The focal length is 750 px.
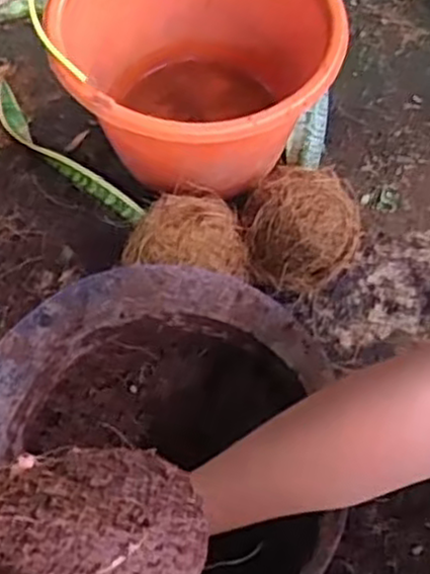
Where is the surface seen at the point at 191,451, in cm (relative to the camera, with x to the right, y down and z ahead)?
(-1.9, 13.1, 62.5)

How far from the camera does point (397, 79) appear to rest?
0.886 m

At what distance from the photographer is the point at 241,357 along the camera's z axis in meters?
0.613

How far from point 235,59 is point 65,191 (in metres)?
0.248

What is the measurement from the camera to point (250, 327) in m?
0.559

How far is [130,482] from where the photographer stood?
12.30 inches

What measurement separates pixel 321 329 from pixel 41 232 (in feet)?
1.022

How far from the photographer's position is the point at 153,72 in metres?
0.864

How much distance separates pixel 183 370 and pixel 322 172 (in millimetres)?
253

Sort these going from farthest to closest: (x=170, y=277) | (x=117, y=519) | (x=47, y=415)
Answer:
(x=47, y=415)
(x=170, y=277)
(x=117, y=519)

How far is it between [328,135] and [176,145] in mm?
265

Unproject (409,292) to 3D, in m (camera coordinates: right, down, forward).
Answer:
(0.198, 0.004, 0.771)

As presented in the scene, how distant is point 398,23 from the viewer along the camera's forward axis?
916 millimetres

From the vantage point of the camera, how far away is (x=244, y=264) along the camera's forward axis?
0.714m

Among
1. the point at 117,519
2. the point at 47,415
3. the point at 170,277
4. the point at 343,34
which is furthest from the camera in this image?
the point at 343,34

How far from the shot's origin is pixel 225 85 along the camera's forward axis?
86.9 centimetres

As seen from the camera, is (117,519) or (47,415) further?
(47,415)

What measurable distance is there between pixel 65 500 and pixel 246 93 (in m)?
0.652

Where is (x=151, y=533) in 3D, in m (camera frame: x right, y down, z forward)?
(-0.025, 0.094, 0.301)

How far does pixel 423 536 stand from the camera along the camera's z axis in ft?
2.226

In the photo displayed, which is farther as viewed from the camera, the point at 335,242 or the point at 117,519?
the point at 335,242

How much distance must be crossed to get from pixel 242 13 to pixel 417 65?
23.7 cm

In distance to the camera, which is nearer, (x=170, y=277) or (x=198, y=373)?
(x=170, y=277)
